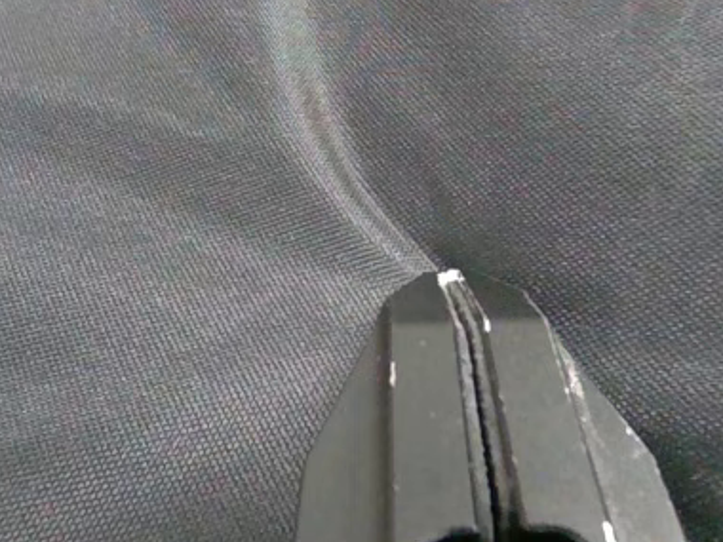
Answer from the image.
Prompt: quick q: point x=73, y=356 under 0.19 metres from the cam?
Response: Yes

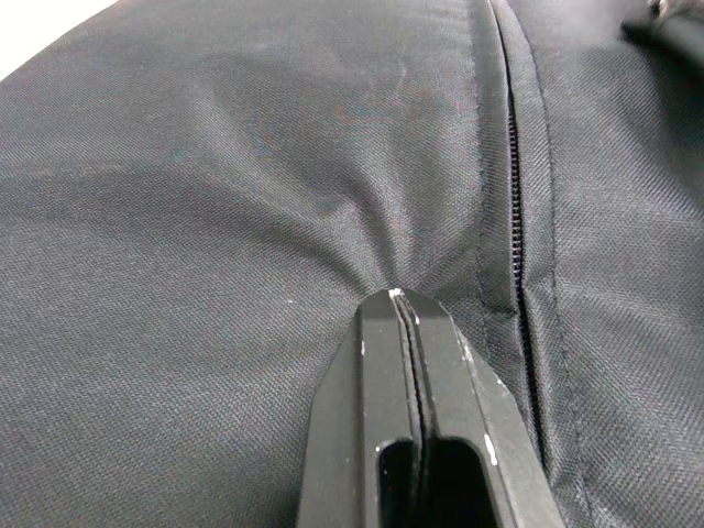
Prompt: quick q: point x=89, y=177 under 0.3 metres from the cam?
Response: Yes

